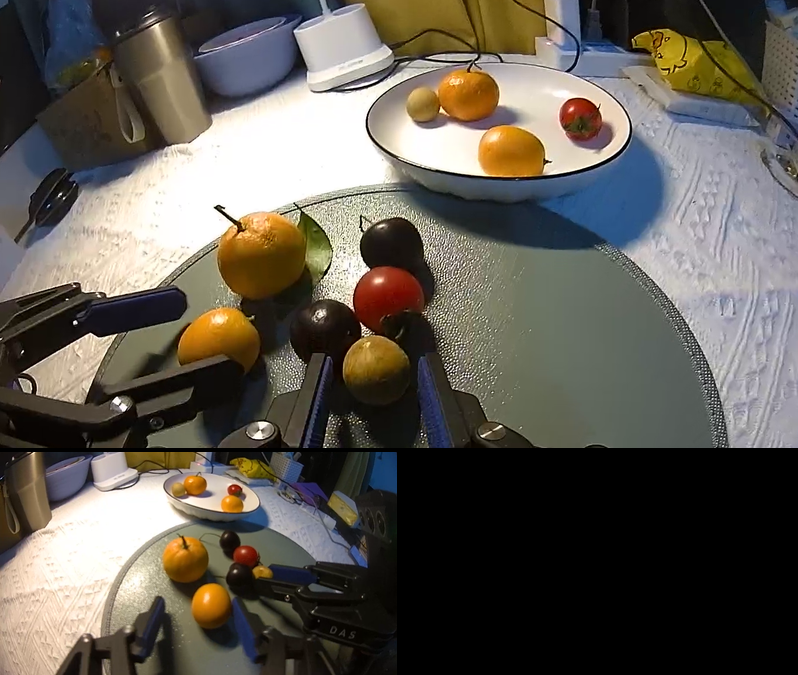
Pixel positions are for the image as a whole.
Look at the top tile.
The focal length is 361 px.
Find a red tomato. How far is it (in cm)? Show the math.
Location: (389, 299)
Edge pixels: (354, 309), (417, 279)
Span in pixels = √((417 - 354)² + (309 - 279)²) = 70 px
True span ≈ 2.7 cm
Distance from the camera = focal length × true span / span in pixels = 361 × 2.7 / 70 = 13.9 cm
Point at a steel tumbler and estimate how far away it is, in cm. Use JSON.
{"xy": [158, 80], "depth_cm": 29.2}
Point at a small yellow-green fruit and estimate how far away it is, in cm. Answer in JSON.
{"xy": [378, 370], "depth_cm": 11.7}
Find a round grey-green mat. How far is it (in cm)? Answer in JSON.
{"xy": [555, 354], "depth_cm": 12.5}
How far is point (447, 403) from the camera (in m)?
0.089
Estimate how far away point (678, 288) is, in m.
0.127
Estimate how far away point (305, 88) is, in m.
0.380
